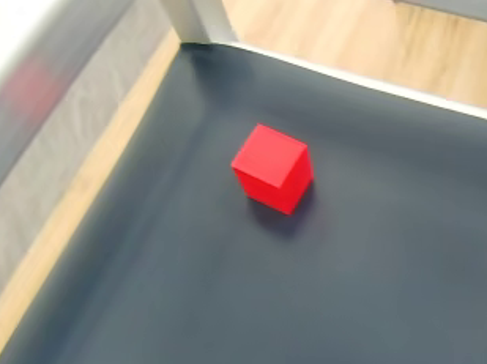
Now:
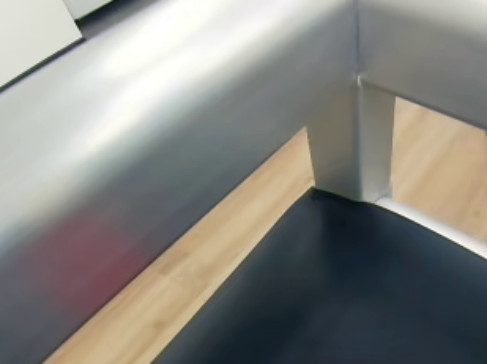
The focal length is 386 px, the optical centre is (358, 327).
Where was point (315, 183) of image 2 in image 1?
[180, 39]
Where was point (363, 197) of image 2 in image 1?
[211, 40]
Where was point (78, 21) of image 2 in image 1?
out of view
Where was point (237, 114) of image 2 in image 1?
out of view
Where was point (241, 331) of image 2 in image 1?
[156, 140]
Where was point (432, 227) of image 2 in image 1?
[263, 53]
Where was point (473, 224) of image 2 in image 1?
hidden
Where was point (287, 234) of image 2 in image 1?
[171, 77]
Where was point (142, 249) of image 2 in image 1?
[78, 60]
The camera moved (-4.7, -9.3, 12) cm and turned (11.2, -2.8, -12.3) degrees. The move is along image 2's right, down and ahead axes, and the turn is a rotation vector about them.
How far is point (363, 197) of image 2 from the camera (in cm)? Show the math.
Same point in image 1: (211, 40)
Lens distortion: small
With the camera's turn undone = (211, 40) rotated by (-11.2, 2.8, 12.3) degrees = (296, 127)
Disparity in y = 127 − 197 = -70 px
Pixels from centre = 127 − 327 = -200 px
Depth = (focal length × move down − pixels from centre × move ahead) ÷ disparity = (386 × (-9.3) − (-200) × 12) ÷ (-70) = (-3589.8 − (-2400)) ÷ (-70) = -1189.8 ÷ (-70) = 17.0 cm
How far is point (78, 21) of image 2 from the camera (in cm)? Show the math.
Same point in image 1: out of view, so can't triangulate
Estimated depth ≈ 168.1 cm
